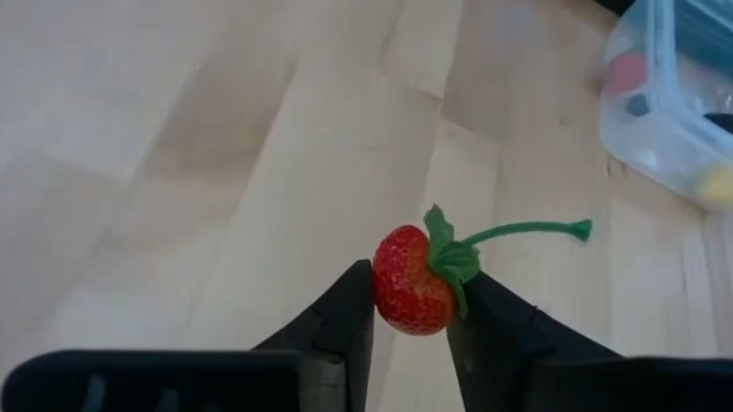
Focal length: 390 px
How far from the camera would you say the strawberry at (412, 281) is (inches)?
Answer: 3.6 in
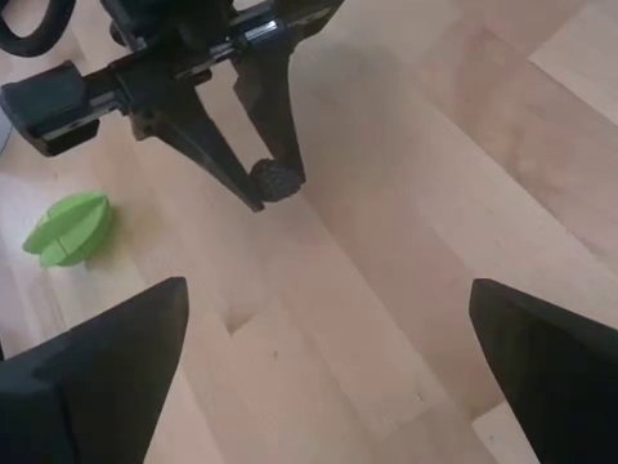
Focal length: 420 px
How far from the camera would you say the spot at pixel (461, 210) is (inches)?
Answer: 8.7 in
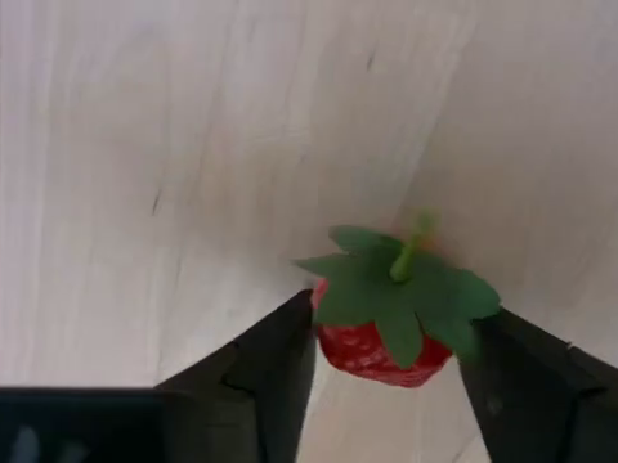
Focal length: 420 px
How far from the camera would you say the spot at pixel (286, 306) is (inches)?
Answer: 3.6 in
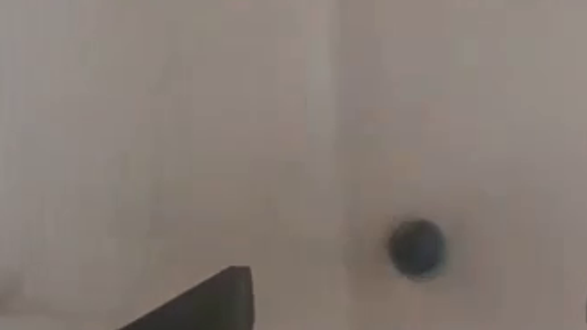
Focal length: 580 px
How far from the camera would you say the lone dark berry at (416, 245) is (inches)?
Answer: 5.9 in
